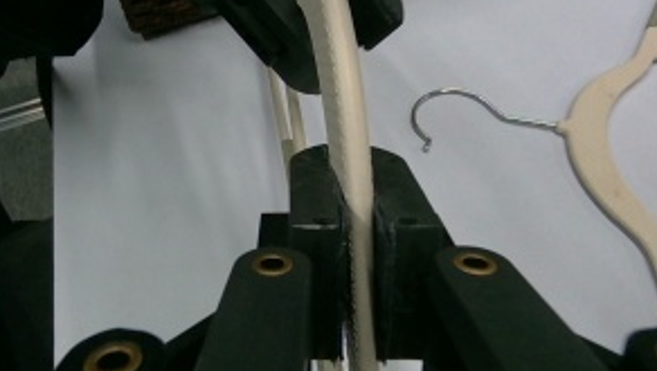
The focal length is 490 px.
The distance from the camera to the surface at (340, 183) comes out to 90 millimetres.
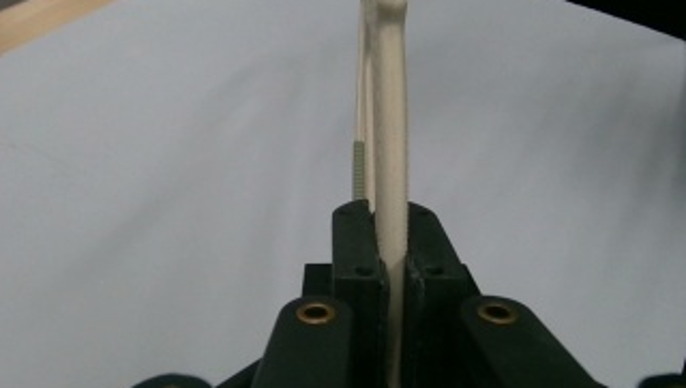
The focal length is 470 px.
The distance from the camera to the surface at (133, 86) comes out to 346 millimetres.
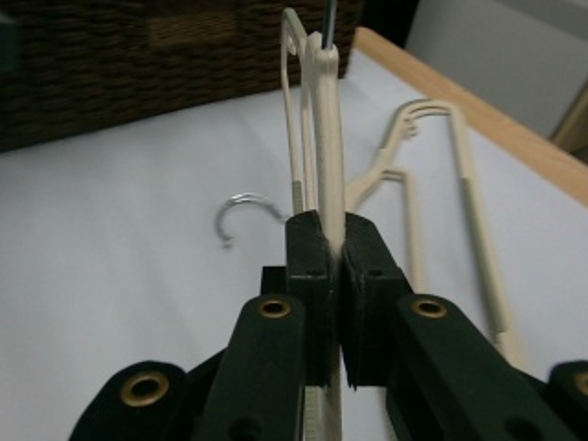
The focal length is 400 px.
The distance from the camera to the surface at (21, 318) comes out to 237 millimetres.
